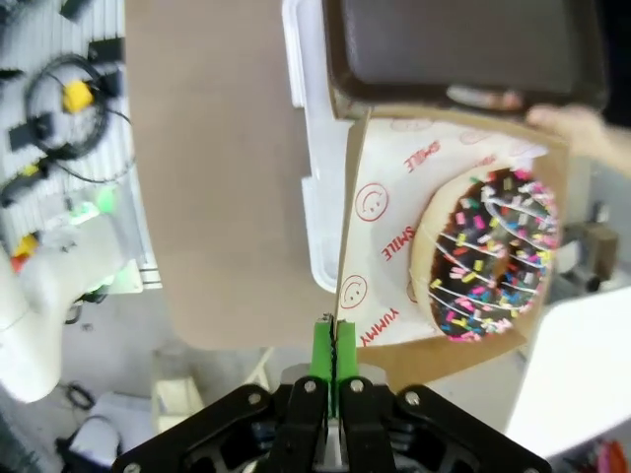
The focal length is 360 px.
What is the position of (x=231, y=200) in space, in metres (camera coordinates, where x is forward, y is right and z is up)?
(0.521, -0.127, 0.067)

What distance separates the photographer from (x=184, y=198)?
51.7cm

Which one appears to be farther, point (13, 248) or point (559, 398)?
point (559, 398)

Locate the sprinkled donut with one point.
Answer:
(488,251)

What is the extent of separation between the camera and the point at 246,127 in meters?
0.485

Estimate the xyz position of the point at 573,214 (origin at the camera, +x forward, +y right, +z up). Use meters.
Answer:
(1.492, 1.305, 0.158)

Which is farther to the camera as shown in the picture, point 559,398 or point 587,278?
point 587,278

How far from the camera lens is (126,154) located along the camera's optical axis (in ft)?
2.044

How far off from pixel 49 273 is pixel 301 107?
1.519 ft

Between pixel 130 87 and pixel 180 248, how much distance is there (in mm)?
268

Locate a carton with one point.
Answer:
(352, 247)

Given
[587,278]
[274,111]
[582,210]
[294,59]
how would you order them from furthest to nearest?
[582,210], [587,278], [274,111], [294,59]

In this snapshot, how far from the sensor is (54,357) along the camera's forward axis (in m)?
0.408

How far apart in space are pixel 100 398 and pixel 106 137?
5.881ft

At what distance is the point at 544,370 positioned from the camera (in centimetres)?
68.7

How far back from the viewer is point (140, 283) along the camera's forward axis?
704 mm

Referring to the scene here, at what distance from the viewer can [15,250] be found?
0.655 m

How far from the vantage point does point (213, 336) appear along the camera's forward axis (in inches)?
23.68

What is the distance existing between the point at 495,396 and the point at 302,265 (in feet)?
6.531
